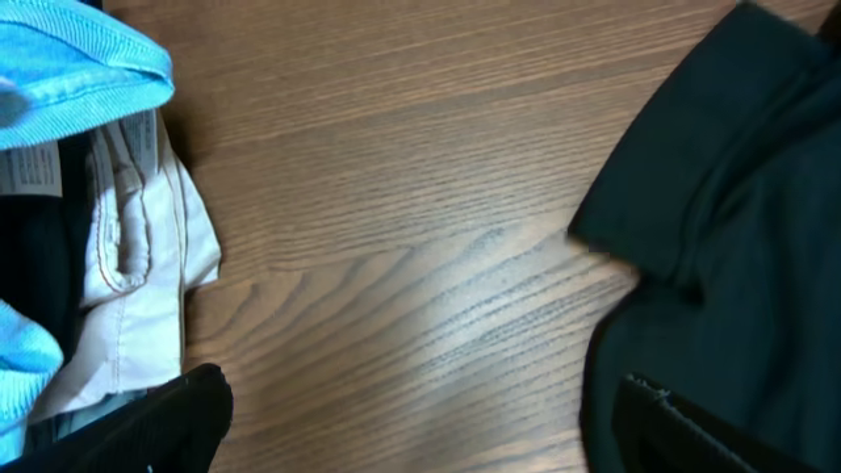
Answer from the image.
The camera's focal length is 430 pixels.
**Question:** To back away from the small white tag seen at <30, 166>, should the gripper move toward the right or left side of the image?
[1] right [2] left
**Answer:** [1]

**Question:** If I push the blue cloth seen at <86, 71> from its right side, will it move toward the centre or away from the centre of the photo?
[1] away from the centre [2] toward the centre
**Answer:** [1]

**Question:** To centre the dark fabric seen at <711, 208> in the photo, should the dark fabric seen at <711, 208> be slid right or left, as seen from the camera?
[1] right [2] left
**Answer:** [2]

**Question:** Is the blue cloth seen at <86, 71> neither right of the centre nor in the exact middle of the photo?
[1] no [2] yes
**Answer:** [2]

